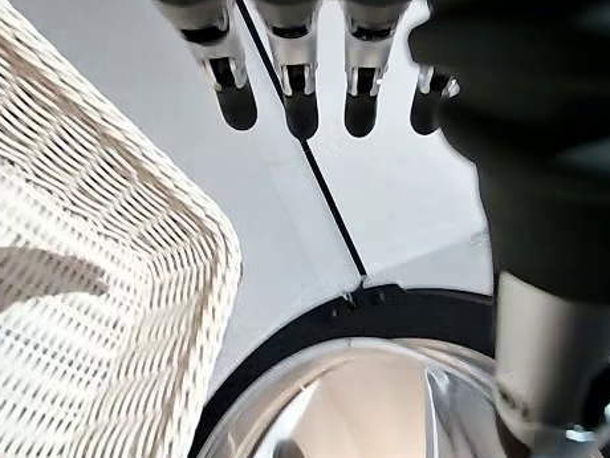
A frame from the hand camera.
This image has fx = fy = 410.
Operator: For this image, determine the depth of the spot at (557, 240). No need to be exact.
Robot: The camera is 6 cm from the spot at (557, 240).
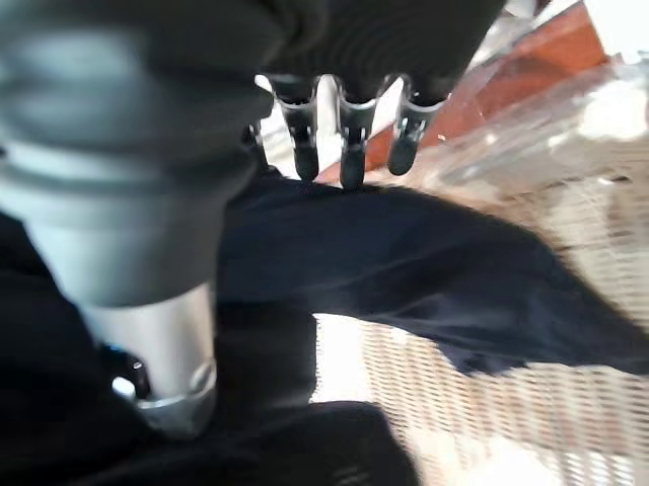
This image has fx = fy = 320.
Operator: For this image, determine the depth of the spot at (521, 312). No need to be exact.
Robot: The camera is 17 cm from the spot at (521, 312).
